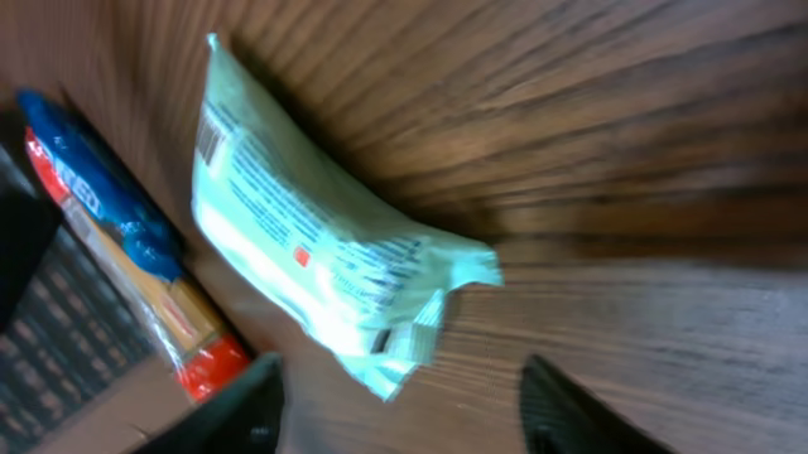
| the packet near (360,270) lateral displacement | 11 mm left |
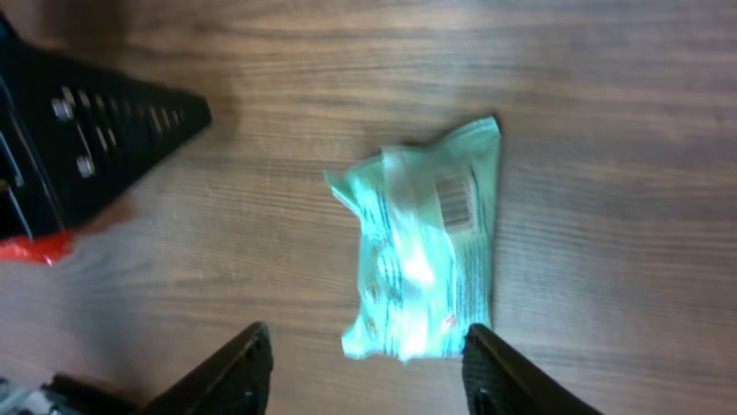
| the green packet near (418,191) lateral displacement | 22 mm right |
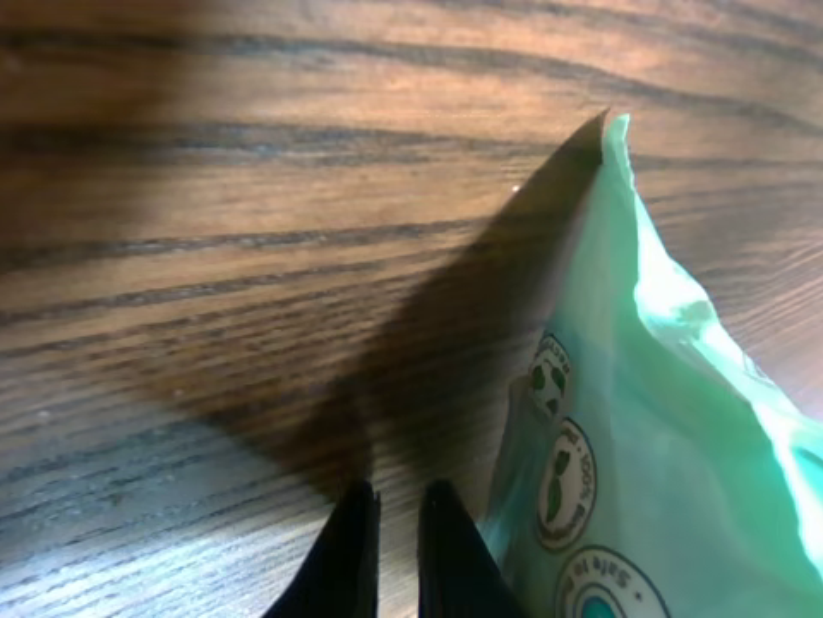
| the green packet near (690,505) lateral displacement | 34 mm right |
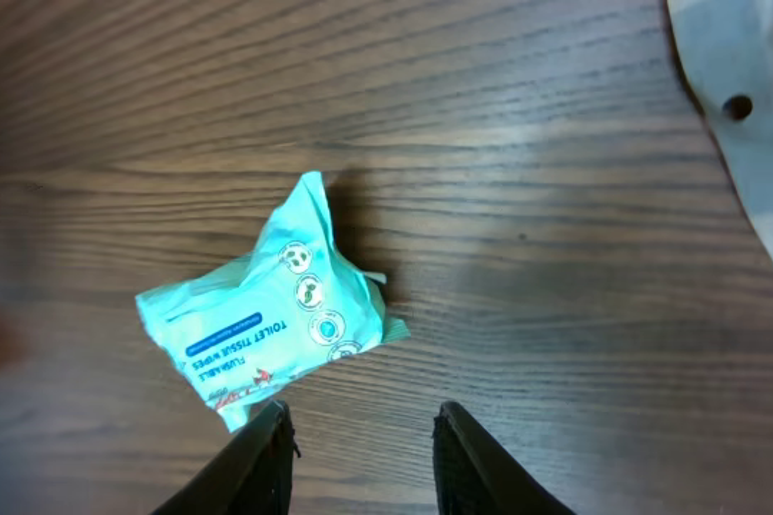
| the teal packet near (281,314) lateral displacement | 32 mm left |
